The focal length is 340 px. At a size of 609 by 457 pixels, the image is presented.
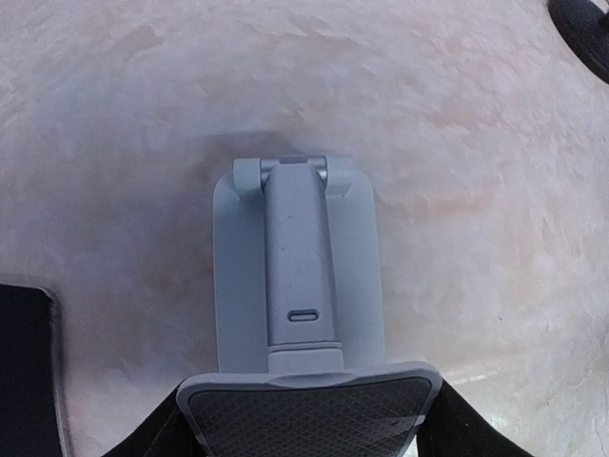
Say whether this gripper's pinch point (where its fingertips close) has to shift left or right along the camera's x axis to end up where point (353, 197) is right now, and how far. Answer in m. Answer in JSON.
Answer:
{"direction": "right", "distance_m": 0.020}

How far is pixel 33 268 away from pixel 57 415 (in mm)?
84

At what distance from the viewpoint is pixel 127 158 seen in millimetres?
162

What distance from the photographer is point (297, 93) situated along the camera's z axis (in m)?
0.172

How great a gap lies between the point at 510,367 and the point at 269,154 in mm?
173

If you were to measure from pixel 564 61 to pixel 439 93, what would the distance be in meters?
0.146

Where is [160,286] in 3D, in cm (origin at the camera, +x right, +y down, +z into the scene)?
(-7.0, 2.8, 15.1)

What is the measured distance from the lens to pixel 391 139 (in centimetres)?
17.0

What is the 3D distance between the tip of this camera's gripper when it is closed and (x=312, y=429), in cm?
2.1

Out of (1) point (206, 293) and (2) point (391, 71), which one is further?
(2) point (391, 71)

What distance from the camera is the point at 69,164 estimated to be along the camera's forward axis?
0.160 meters

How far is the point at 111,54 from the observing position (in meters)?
0.175

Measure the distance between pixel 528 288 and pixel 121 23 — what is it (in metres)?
0.311

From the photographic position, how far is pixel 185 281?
152 mm

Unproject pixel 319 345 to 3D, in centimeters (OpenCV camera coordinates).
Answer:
(0.4, 3.2, 8.8)

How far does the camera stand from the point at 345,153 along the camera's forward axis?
167 millimetres

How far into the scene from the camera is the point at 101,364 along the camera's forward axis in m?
0.142

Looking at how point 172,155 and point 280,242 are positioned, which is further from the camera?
point 172,155

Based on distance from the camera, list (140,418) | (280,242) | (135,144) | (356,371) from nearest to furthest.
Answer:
1. (356,371)
2. (280,242)
3. (140,418)
4. (135,144)

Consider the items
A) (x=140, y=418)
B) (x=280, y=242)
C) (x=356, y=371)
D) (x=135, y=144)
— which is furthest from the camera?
(x=135, y=144)

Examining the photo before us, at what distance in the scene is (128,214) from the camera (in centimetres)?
15.7

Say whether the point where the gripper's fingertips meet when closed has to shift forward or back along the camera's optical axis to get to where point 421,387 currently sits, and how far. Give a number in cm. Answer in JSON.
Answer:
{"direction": "back", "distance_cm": 2.2}

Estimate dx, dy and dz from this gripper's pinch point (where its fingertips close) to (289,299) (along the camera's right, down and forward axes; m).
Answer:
(-0.006, -0.031, 0.001)

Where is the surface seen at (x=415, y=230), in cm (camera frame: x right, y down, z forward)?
(5.4, 0.1, 16.1)

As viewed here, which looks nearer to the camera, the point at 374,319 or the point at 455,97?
the point at 374,319

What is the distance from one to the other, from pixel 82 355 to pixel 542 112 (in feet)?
1.044

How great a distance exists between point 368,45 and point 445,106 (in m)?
0.059
